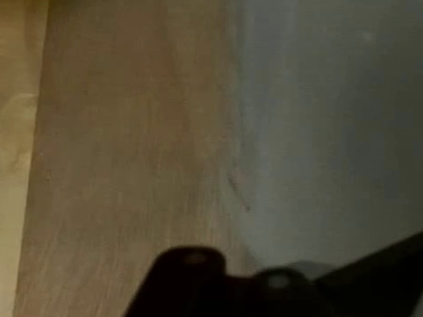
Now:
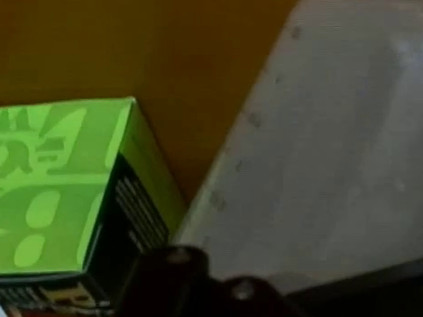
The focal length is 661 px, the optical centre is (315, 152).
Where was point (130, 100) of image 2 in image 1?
out of view
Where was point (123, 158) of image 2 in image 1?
out of view
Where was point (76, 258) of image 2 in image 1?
out of view
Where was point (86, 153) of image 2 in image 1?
out of view
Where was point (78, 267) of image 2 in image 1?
out of view
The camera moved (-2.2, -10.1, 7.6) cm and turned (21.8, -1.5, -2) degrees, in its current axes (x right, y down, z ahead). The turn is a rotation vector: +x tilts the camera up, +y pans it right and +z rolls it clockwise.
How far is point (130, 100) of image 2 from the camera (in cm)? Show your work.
Match in image 1: out of view, so can't triangulate
Depth ≈ 26.3 cm
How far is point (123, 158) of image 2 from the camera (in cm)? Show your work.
Match in image 1: out of view, so can't triangulate
Depth ≈ 24.8 cm
